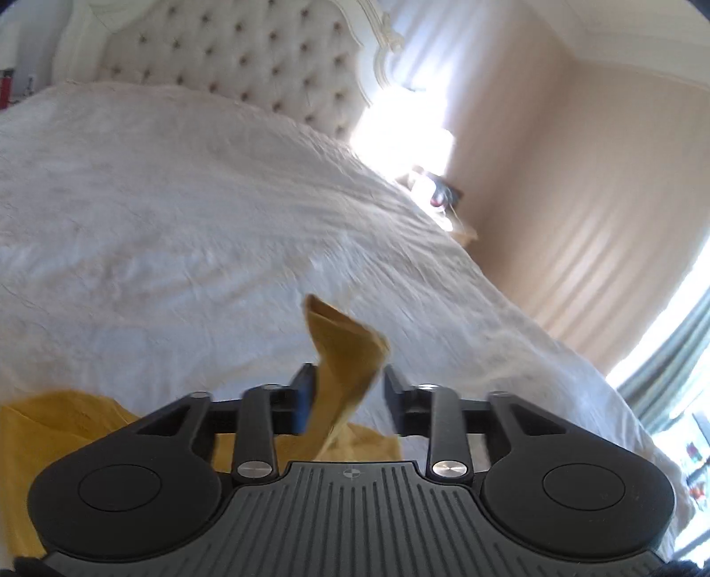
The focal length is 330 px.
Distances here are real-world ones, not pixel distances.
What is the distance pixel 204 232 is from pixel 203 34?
44.27 inches

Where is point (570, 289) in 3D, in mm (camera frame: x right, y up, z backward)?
(1182, 42, -1526)

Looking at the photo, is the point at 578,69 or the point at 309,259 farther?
the point at 578,69

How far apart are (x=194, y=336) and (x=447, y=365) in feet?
1.304

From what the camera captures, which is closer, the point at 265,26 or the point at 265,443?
the point at 265,443

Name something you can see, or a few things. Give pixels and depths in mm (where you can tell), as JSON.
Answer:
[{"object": "bedside clutter", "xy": [437, 191], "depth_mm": 1757}, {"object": "cuff", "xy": [346, 351]}]

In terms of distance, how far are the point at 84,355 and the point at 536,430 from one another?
37.5 cm

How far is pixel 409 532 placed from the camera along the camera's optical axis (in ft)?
0.147

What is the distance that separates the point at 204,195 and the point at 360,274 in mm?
383

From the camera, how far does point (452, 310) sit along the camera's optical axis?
2.329 feet

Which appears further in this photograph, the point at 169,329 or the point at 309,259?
the point at 309,259

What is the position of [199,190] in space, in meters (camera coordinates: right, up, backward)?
(-0.345, 0.237, -0.653)

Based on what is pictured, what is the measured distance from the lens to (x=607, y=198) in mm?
1355

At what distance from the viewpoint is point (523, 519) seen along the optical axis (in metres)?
0.043

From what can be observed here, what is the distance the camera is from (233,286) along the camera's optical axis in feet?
1.513

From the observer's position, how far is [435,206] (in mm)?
1743

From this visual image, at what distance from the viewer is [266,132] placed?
3.439 ft

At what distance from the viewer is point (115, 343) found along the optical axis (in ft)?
0.941
